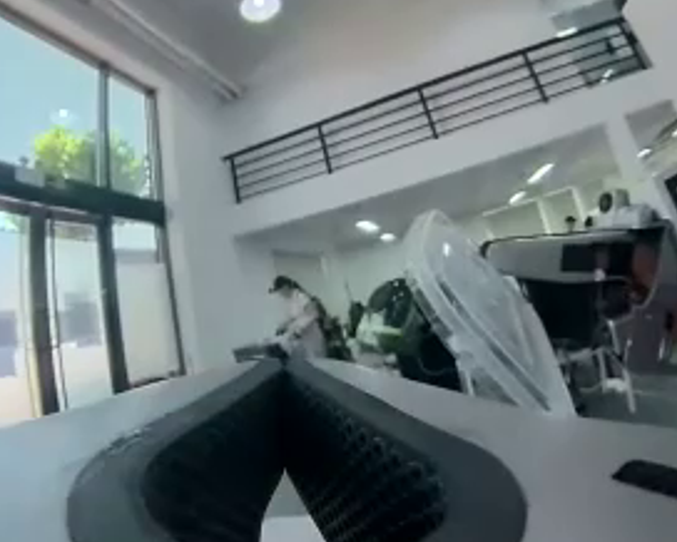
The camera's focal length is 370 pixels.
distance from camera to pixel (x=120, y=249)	12.4ft.
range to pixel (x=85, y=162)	11.4ft.
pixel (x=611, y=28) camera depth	14.5ft.
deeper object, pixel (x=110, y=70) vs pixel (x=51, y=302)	Pixel (x=110, y=70).
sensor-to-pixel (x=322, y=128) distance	17.6ft.
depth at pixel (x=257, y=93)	18.4ft.
